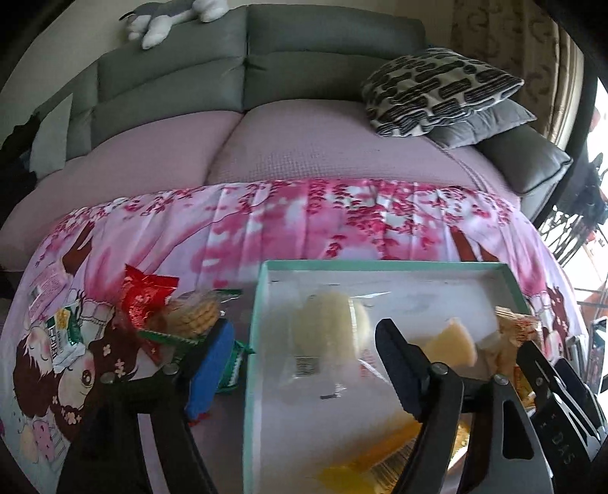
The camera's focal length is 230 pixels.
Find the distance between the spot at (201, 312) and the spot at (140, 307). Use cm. About 5.9 centimetres, straight-line.
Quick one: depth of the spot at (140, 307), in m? That's 0.158 metres.
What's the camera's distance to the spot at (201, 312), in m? Close to 0.162 metres.
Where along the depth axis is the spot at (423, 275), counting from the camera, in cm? I'd say 21.5 centimetres.
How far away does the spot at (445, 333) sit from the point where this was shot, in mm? 155 millimetres from the camera.
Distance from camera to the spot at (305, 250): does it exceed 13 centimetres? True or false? True
